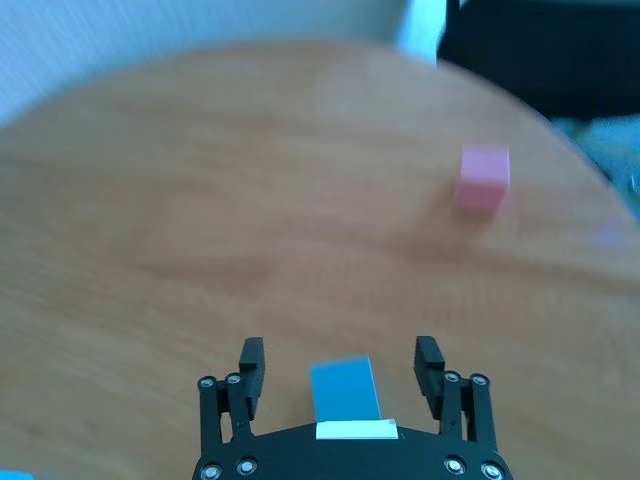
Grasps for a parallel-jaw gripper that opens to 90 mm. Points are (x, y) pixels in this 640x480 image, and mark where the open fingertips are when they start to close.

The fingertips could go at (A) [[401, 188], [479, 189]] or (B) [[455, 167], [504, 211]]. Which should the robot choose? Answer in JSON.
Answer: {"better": "B", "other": "finger_hits_object"}

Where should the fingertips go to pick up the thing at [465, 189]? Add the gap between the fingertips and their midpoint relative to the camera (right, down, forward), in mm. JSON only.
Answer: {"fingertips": [[436, 186], [516, 191]], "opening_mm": 54, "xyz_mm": [113, -39, 274]}

